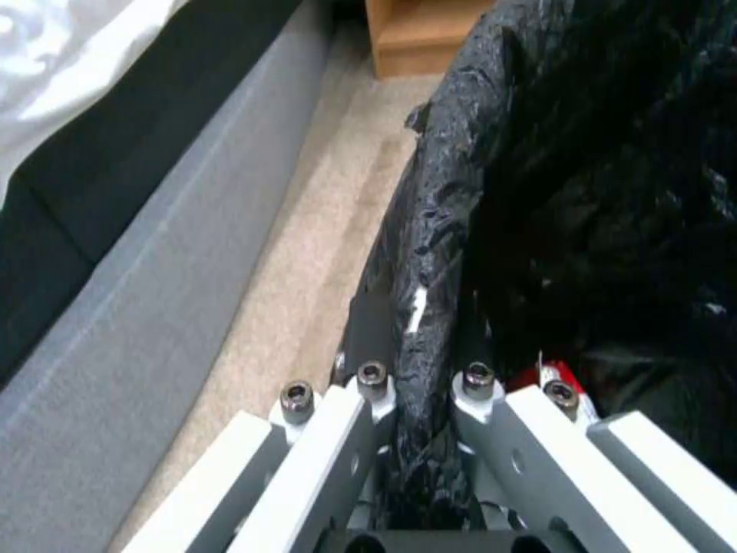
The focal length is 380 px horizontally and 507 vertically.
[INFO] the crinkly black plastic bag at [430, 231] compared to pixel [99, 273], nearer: The crinkly black plastic bag at [430, 231].
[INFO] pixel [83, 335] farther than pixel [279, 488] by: 31.8 cm.
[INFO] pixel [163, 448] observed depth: 49.1 cm.
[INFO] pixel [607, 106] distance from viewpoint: 15.9 cm.
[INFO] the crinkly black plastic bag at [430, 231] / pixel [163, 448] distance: 51.2 cm.
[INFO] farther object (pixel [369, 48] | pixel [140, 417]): Pixel [369, 48].
